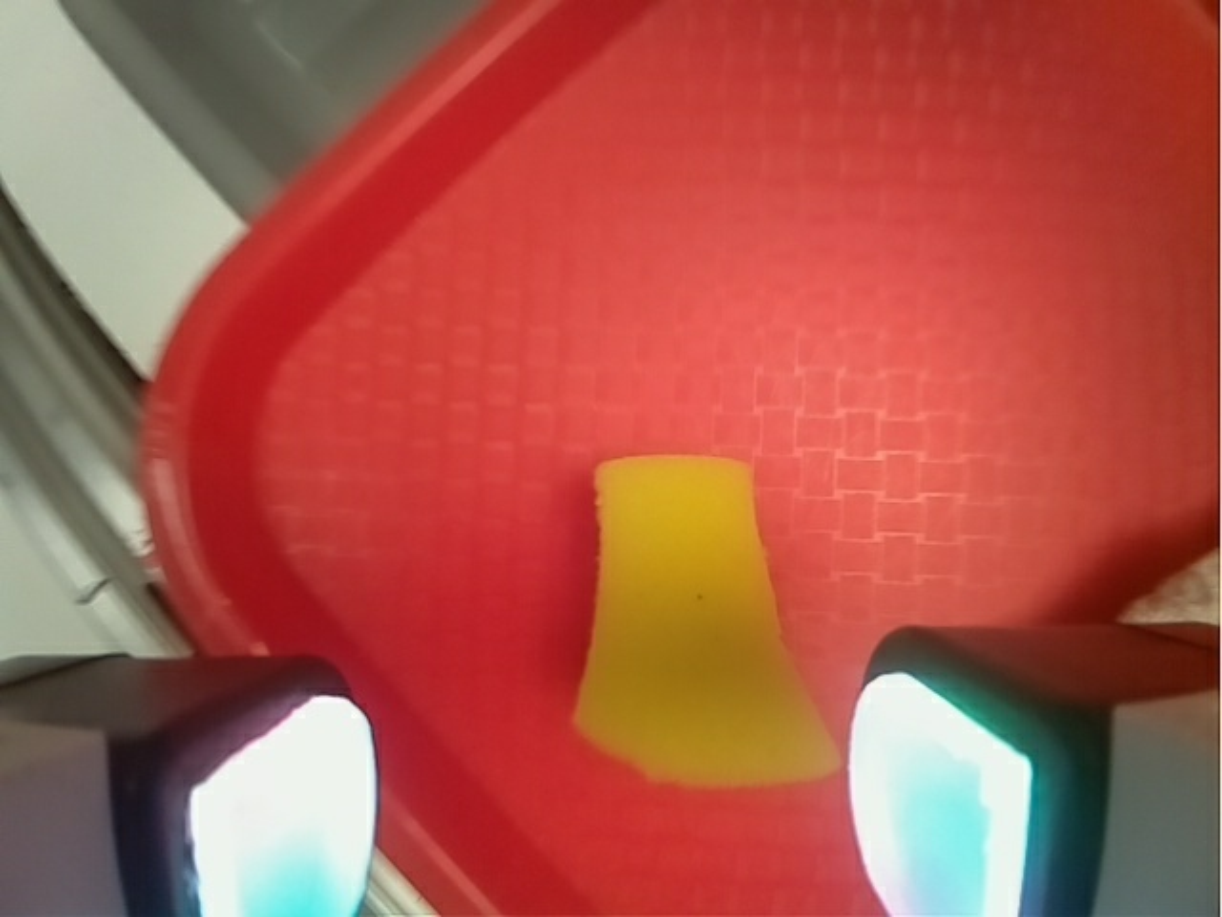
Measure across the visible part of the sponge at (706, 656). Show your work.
True size ≈ 5.3 cm
Opposite edges: (706, 457), (706, 786)
Apparent size = 786 - 457 = 329 px
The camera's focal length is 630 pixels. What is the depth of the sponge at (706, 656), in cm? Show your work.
Distance from the camera = focal length × true size / apparent size = 630 × 5.3 / 329 = 10.1 cm
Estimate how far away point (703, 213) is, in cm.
12.9
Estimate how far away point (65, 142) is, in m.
0.141
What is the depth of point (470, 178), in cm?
13.3
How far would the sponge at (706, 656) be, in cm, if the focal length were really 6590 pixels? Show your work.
Distance from the camera = focal length × true size / apparent size = 6590 × 5.3 / 329 = 106.2 cm
